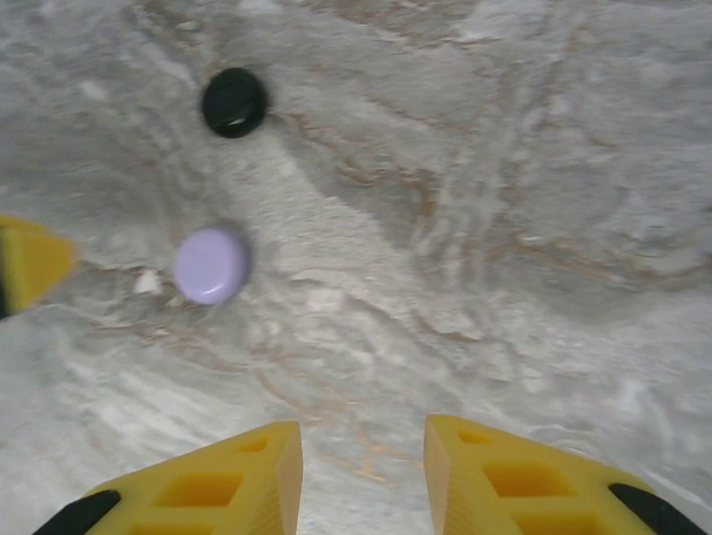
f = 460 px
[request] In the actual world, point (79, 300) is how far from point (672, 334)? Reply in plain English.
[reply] Close to 0.379 m.
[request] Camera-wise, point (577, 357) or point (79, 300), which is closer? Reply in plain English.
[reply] Point (577, 357) is closer.
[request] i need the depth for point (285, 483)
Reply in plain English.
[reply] Roughly 0.080 m.
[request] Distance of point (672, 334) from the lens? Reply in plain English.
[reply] Around 0.225 m.
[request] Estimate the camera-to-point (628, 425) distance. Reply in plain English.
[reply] The camera is 0.224 m from point (628, 425).
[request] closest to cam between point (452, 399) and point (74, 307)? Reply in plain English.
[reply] Pretty sure it's point (452, 399).
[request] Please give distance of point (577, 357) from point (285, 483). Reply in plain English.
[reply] About 0.202 m apart.
